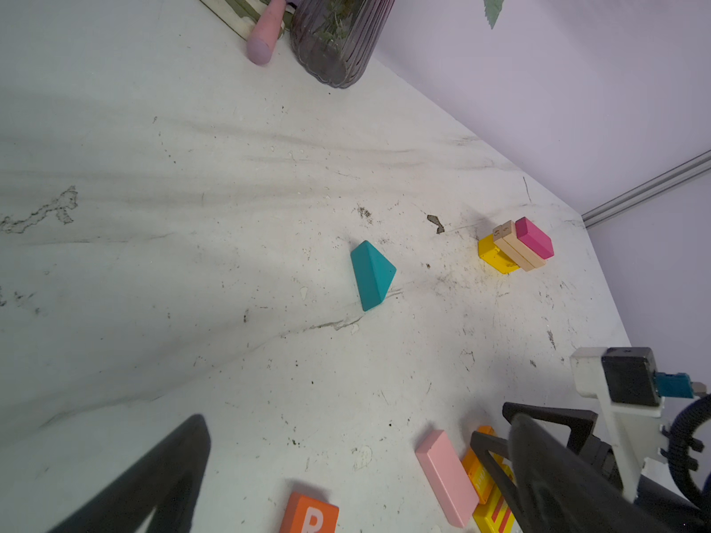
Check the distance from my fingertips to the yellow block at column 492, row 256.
About 39.2 cm

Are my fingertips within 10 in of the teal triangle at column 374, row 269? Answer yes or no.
Yes

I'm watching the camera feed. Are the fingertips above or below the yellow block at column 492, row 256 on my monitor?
Below

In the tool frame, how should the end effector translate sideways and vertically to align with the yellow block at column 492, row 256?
19.2 cm to the right, 9.9 cm down

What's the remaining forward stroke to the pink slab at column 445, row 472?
About 8.7 cm

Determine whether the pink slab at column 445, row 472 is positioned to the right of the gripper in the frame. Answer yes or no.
Yes

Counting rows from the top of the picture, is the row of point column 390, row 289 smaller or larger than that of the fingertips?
Smaller

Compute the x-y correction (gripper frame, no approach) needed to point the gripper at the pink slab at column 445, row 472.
7.1 cm to the right, 16.9 cm down

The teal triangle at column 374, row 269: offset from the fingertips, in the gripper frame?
1.4 cm to the right, 4.0 cm down, 18.1 cm forward

